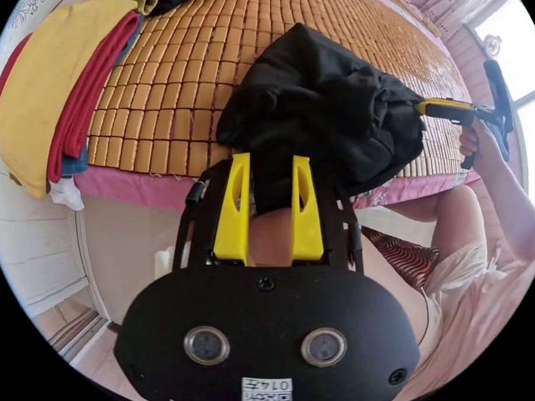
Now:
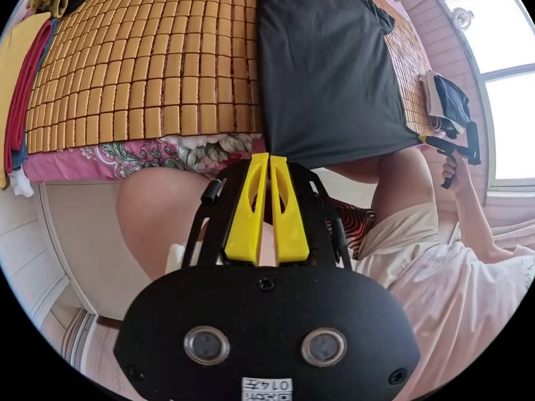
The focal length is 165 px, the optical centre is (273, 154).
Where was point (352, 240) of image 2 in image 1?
[422, 277]
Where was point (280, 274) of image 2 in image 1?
on the gripper
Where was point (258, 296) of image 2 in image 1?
on the gripper
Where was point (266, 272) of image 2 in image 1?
on the gripper
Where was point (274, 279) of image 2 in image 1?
on the gripper
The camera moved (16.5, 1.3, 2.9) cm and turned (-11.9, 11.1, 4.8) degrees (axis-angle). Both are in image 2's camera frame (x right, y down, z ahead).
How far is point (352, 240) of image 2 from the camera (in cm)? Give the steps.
Same point in image 1: (422, 277)
Lens distortion: too large to triangulate
Depth ≈ 36.1 cm
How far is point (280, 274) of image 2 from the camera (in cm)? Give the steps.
Same point in image 1: it moves with the camera, so can't triangulate
Depth ≈ 4.9 cm
